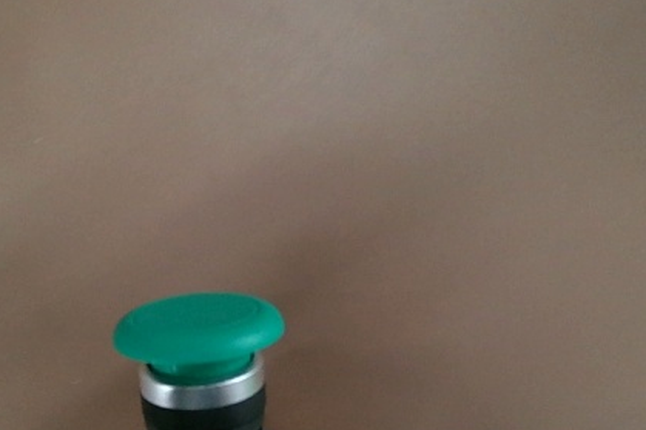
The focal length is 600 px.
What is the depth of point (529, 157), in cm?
35.9
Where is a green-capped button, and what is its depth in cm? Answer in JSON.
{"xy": [196, 338], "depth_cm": 12.7}
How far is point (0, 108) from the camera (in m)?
0.371
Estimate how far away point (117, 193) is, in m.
0.382
